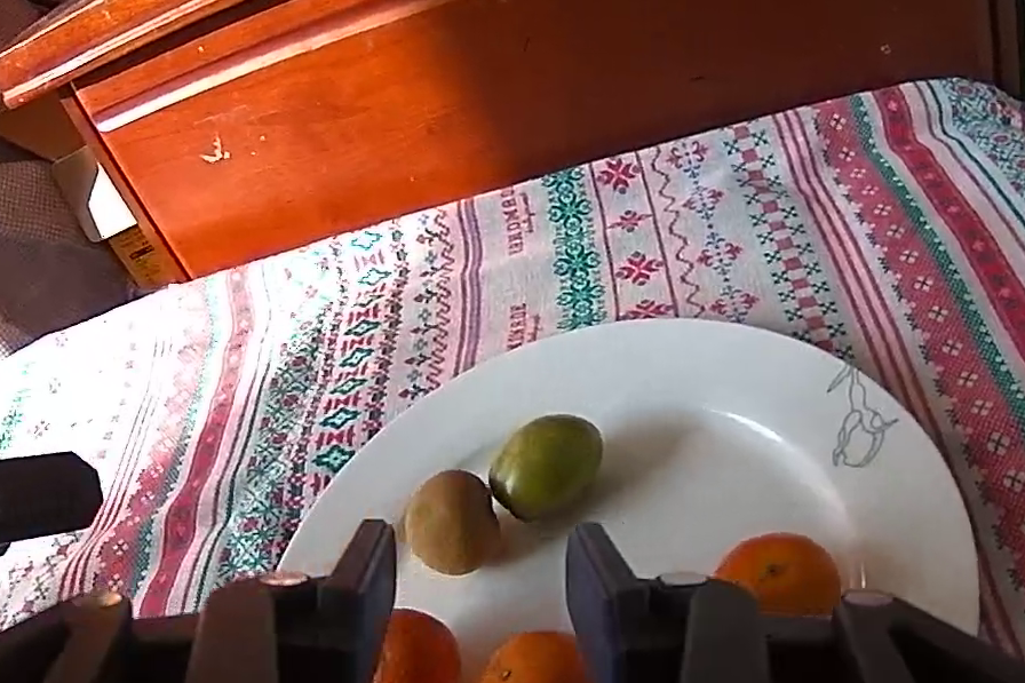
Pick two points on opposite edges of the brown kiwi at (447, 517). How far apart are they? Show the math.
Real span ≈ 3.0 cm
Opposite edges: (426, 480), (476, 569)
Apparent span = √((476 − 426)² + (569 − 480)²) = 102 px
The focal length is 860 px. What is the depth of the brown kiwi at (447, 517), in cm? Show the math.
Depth = focal length × real span / apparent span = 860 × 3.0 / 102 = 25.3 cm
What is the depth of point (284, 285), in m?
0.398
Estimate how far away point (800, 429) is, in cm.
23.7
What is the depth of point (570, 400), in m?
0.281
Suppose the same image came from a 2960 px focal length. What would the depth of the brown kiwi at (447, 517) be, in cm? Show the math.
Depth = focal length × real span / apparent span = 2960 × 3.0 / 102 = 87.1 cm
